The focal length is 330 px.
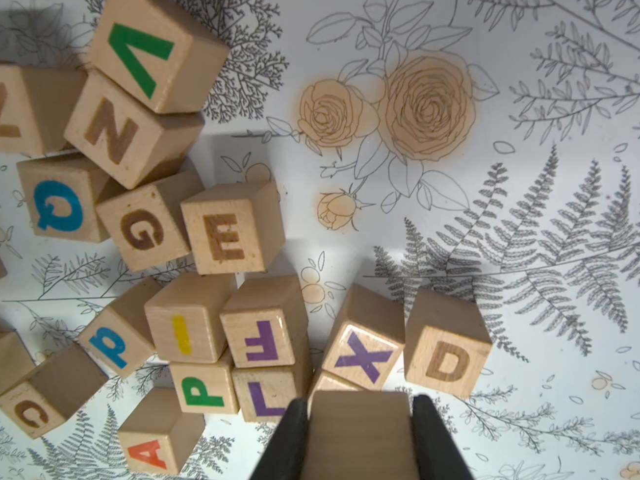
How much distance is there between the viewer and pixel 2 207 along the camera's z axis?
0.626ft

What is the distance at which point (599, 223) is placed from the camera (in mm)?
133

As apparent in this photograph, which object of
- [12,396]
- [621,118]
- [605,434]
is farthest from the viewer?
[12,396]

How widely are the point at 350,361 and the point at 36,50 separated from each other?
0.614 feet

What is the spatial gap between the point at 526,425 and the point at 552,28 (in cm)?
18.5

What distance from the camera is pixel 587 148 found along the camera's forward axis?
0.124 metres

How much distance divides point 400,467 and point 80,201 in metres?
0.147

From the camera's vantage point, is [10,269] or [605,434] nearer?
[605,434]

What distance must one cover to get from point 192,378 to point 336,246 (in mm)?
91

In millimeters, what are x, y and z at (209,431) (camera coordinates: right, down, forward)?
(-69, 114, 224)

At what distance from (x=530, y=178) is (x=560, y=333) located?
7.7cm

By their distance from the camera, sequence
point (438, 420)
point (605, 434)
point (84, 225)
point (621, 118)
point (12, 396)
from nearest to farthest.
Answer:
point (438, 420) → point (621, 118) → point (84, 225) → point (605, 434) → point (12, 396)

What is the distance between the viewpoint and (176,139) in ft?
0.457

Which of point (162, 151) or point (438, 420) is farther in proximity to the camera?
point (162, 151)

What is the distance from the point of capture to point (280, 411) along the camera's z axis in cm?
16.3

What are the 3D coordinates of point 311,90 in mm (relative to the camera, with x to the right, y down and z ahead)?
(-3, -59, 138)

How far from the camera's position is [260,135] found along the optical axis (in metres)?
0.149

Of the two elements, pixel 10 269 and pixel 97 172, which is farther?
pixel 10 269

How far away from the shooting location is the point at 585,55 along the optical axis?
0.113 metres

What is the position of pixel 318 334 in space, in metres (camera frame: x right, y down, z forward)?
(0.000, 0.047, 0.180)

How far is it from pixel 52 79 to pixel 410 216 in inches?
6.07

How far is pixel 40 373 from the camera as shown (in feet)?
0.639

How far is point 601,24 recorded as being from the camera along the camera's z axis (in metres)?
0.109
